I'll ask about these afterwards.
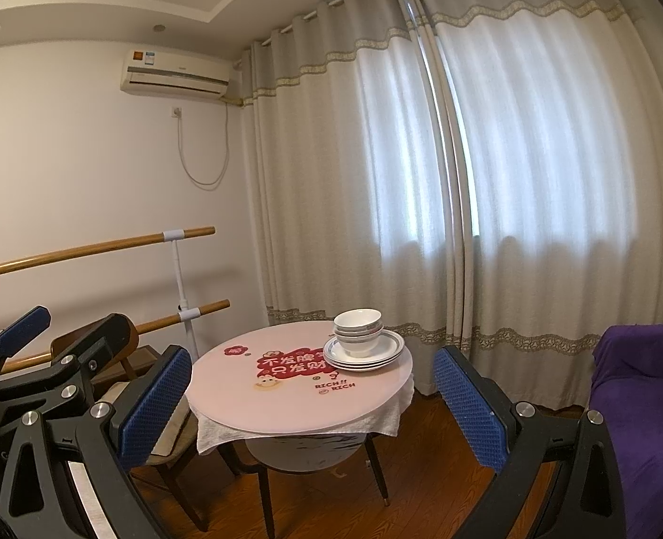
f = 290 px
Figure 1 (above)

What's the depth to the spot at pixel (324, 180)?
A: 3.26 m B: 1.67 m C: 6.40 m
B: 1.67 m
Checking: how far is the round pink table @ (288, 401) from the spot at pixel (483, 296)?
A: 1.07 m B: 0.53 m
A: 1.07 m
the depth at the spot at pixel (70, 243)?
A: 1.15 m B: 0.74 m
A: 1.15 m
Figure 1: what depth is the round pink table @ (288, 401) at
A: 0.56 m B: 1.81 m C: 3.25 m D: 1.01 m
A: 0.56 m
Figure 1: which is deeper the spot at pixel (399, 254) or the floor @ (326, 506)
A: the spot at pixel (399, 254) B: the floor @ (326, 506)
A: the spot at pixel (399, 254)
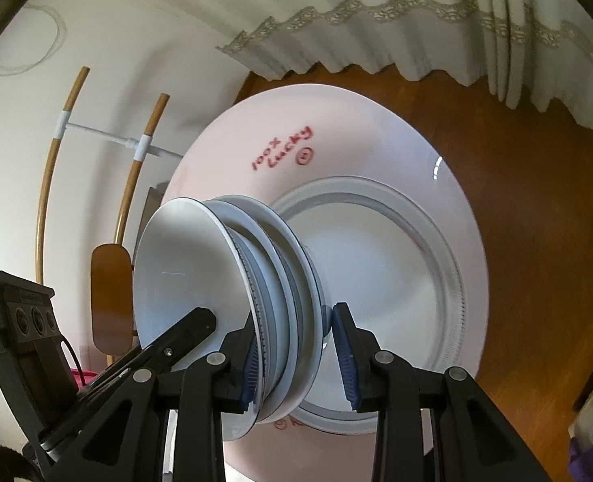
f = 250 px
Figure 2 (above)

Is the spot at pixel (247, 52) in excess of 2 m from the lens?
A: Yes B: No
B: No
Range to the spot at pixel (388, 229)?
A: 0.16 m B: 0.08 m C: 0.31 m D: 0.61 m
A: 0.16 m
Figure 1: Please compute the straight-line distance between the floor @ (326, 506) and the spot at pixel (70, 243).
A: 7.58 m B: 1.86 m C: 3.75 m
B: 1.86 m
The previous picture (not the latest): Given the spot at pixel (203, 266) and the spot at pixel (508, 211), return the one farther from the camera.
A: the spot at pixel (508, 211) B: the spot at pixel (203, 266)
B: the spot at pixel (203, 266)
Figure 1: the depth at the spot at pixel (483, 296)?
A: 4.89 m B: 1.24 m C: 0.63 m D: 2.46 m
B: 1.24 m
